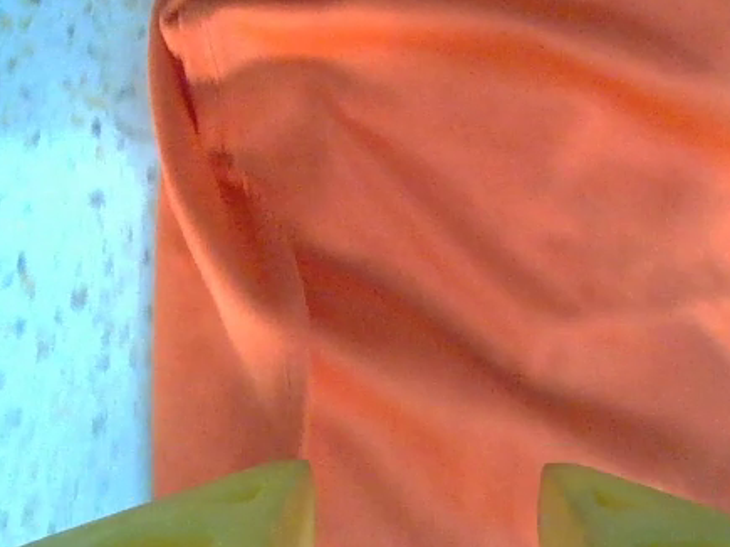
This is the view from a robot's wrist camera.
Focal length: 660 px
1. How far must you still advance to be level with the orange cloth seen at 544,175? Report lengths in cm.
11.0 centimetres.
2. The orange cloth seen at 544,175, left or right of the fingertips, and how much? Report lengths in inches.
Right: 1.3 inches.
